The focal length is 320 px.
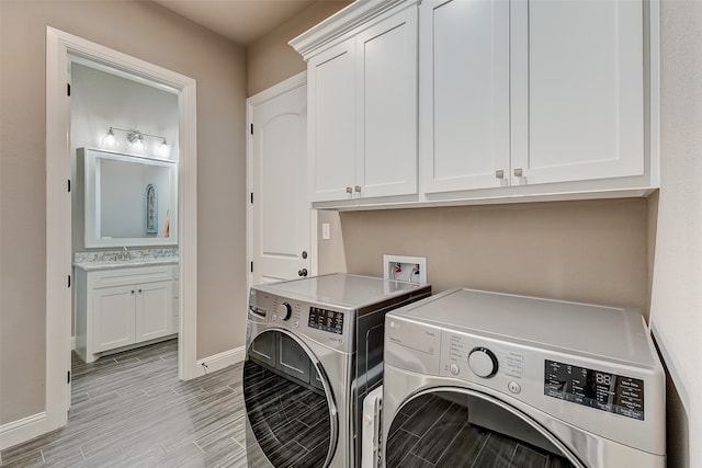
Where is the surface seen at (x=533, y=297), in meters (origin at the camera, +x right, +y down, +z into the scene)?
(0.76, 0.27, 1.32)

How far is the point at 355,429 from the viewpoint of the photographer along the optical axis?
44.4 inches

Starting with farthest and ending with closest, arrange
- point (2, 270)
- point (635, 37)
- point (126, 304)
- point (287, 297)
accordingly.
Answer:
point (126, 304) > point (2, 270) > point (287, 297) > point (635, 37)

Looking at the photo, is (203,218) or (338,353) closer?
(338,353)

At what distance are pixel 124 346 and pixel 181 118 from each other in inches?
89.4

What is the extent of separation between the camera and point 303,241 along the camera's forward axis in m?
2.41

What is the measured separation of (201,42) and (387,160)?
7.08 feet

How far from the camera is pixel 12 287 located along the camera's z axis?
1.79 metres

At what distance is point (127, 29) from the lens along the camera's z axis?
2.21 metres

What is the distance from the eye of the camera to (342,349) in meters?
1.11

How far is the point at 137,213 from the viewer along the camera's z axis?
3674 millimetres

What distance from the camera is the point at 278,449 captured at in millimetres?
1350

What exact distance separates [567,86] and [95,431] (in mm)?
2904

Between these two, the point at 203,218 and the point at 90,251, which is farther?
the point at 90,251

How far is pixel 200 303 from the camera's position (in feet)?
8.56

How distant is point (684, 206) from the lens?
0.61 m

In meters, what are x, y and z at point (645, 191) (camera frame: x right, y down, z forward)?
(0.92, -0.13, 0.99)

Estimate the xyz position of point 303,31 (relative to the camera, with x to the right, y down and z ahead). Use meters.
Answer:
(-0.36, -1.54, 2.40)

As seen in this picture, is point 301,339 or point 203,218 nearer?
point 301,339

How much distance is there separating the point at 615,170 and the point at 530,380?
675 millimetres

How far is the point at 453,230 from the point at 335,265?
887mm

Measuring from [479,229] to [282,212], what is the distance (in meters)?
1.59

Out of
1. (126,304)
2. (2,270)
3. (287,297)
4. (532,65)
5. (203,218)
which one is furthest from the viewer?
(126,304)
